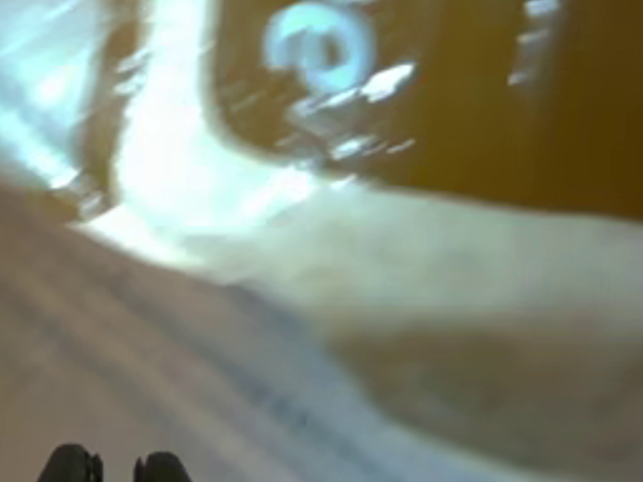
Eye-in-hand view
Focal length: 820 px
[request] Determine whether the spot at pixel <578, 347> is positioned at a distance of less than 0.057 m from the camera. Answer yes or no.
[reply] No.
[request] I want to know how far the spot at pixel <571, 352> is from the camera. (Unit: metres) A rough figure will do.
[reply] It's about 0.10 m away.
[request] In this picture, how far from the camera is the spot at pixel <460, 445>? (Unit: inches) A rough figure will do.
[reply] 4 in.
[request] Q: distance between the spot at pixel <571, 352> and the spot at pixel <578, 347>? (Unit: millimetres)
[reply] The distance is about 1 mm.
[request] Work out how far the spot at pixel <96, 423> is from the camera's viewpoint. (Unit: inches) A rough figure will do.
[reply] That's 6 in.
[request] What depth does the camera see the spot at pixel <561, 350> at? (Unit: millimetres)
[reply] I'd say 97 mm.
